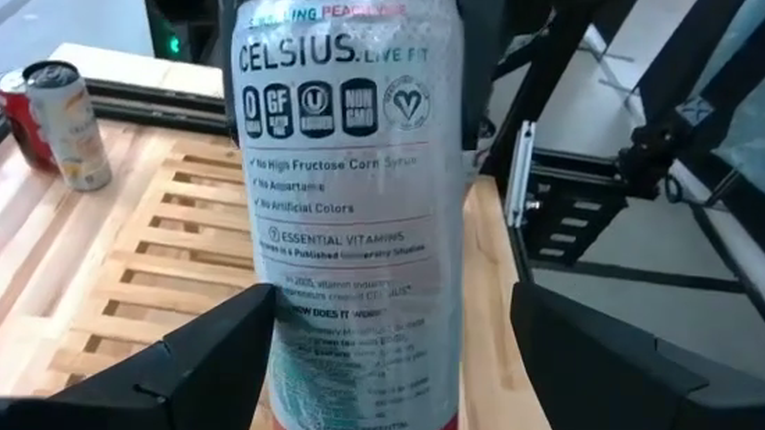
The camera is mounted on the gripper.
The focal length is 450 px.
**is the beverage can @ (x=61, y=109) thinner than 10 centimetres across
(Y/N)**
Y

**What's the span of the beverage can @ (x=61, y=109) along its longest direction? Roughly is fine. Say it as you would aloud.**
Sixteen centimetres

